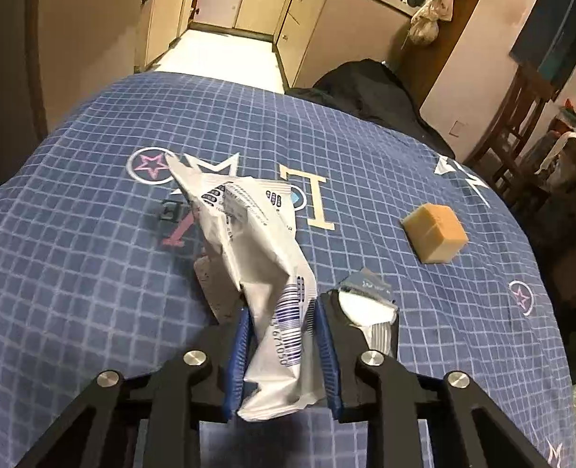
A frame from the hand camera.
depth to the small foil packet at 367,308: 4.5 inches
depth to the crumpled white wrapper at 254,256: 4.6 inches
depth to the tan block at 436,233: 8.6 inches
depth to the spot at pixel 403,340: 7.1 inches
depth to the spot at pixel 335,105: 43.0 inches
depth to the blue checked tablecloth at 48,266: 5.3 inches
